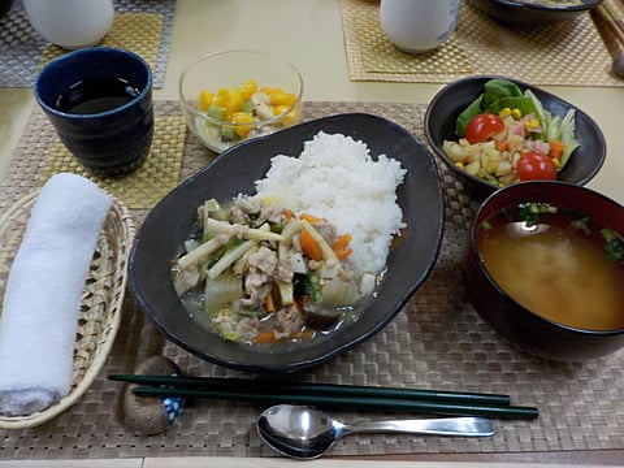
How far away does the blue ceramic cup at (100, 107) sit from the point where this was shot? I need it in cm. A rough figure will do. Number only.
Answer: 60
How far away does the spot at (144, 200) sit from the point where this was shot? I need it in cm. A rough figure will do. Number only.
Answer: 61
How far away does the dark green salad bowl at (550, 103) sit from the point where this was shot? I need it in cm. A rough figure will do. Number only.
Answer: 64
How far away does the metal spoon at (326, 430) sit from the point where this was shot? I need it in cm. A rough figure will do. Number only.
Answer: 48
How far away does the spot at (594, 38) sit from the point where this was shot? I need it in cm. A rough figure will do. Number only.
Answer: 80
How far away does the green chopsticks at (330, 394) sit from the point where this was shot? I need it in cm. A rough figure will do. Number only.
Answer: 49
